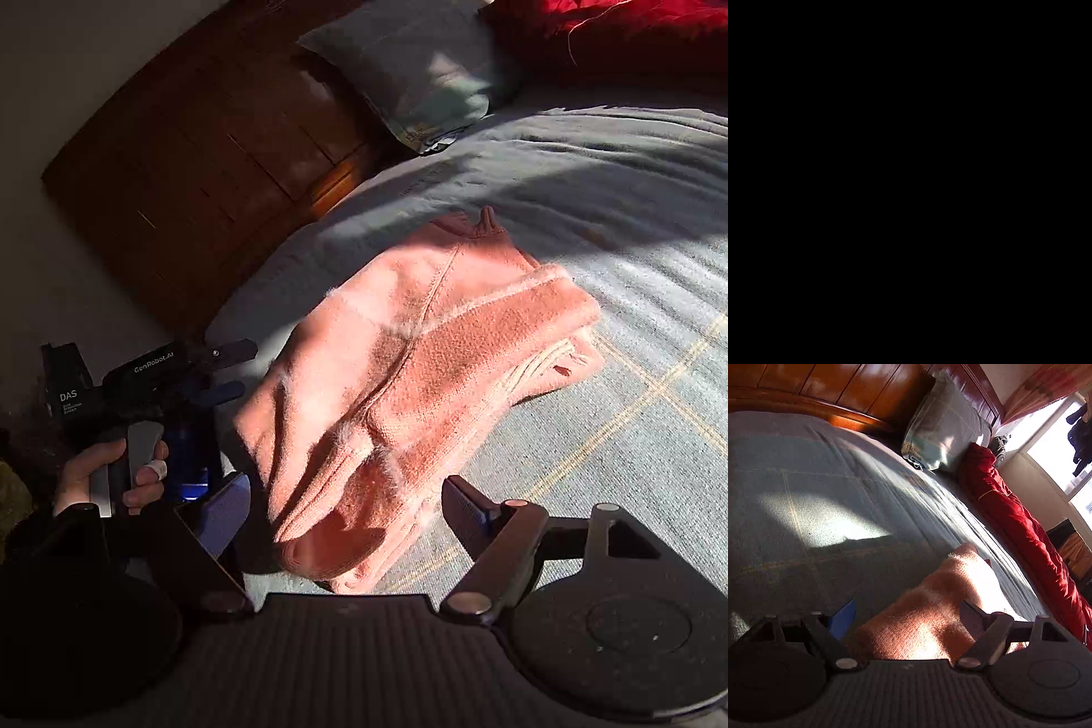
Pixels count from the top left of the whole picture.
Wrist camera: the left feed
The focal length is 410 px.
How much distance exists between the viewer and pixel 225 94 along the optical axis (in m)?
0.72

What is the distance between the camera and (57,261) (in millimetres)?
799

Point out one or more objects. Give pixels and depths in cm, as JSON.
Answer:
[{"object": "pink knitted sweater", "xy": [419, 381], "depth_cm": 25.9}, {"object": "grey-green bedspread", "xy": [670, 364], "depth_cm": 21.8}]

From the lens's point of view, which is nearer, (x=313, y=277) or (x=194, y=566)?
(x=194, y=566)

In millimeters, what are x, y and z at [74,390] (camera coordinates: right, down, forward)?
(-233, 18, 280)

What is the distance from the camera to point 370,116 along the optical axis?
823 millimetres

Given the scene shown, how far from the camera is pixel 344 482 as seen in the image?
24.7cm

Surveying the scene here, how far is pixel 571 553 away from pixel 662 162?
0.47 m

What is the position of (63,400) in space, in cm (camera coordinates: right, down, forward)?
(-24.1, 2.6, 27.4)

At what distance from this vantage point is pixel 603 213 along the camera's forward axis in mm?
345

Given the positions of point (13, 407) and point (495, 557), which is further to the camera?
point (13, 407)

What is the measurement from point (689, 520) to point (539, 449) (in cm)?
10.7

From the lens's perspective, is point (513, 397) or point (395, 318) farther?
point (395, 318)

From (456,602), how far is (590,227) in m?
0.39

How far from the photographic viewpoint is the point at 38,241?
0.76 metres

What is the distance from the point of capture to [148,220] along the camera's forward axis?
0.79 meters

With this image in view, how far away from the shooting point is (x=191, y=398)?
311 millimetres

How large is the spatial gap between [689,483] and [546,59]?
839mm
